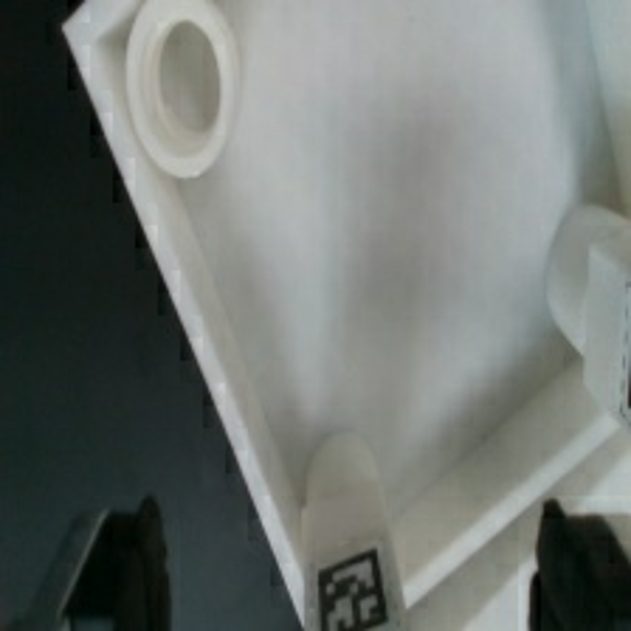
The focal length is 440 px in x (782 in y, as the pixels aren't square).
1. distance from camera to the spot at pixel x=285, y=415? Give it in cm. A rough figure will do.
19 centimeters
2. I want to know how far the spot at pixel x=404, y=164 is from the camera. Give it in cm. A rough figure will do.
17 centimeters
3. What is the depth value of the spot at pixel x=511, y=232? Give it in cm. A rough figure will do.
18 centimeters
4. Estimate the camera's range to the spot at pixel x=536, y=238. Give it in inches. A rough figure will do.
7 inches
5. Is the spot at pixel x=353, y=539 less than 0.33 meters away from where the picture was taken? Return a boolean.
True
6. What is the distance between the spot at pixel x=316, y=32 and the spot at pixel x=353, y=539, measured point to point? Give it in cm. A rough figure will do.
10 centimeters
